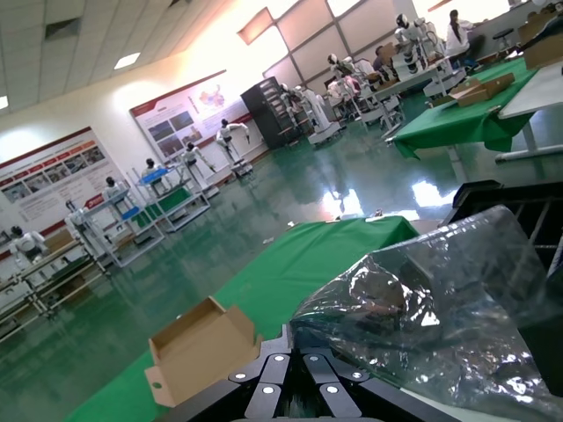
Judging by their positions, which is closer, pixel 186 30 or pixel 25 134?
pixel 25 134

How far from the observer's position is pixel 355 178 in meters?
4.433

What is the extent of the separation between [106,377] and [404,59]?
4657 mm

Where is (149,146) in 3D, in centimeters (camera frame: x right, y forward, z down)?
(-302.9, 802.2, -147.4)

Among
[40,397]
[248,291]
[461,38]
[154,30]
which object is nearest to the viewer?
[248,291]

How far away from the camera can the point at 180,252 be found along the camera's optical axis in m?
5.479

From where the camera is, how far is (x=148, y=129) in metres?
7.937

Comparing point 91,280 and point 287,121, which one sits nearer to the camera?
point 91,280

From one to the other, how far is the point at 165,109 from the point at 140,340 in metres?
6.136

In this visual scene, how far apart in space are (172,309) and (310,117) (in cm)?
464.0

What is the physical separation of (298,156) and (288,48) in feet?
9.202

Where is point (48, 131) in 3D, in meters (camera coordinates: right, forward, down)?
(-4.719, 7.000, -1.603)

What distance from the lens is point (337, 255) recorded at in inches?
44.13

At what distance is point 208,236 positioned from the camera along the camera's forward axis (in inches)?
219.52

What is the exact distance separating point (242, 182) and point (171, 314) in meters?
4.797

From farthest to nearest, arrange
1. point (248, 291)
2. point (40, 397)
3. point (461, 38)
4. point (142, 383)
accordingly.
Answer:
point (461, 38)
point (40, 397)
point (248, 291)
point (142, 383)

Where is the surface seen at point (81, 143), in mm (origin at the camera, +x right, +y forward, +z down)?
(-4209, 7289, -1403)

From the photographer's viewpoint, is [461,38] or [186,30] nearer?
[461,38]

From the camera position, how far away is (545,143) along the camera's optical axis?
249.4cm

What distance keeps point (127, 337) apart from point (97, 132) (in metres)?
5.422

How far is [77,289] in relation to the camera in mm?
6078

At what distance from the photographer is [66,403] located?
3.016m

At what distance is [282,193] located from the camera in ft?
18.266
